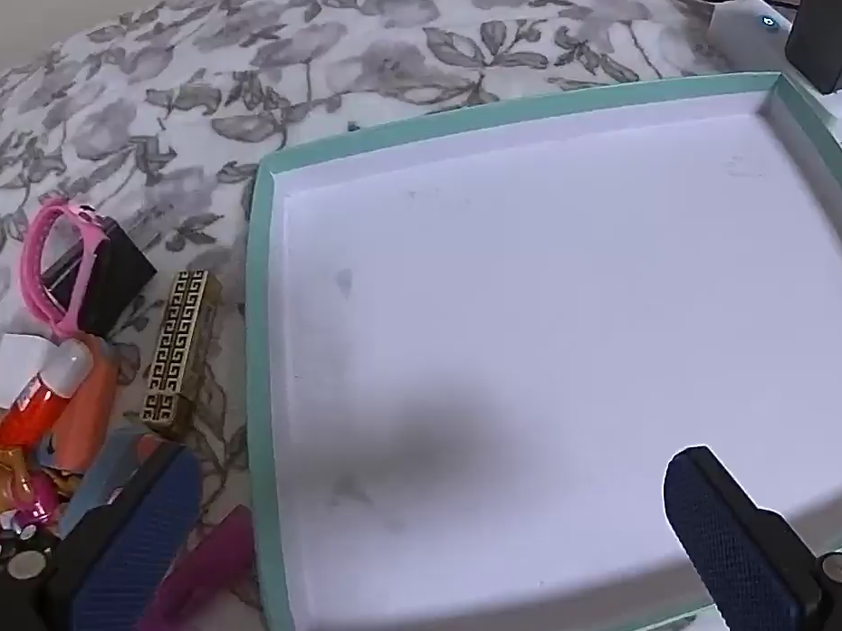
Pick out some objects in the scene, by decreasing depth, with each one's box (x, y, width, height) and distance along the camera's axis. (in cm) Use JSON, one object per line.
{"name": "black box", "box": [42, 217, 113, 121], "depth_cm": 25.3}
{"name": "gold patterned box", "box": [141, 271, 79, 167], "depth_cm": 24.3}
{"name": "pink wristband", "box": [17, 197, 90, 142], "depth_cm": 22.7}
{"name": "orange plastic object", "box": [52, 333, 67, 140], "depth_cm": 21.6}
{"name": "magenta plastic object", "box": [13, 468, 49, 62], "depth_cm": 19.4}

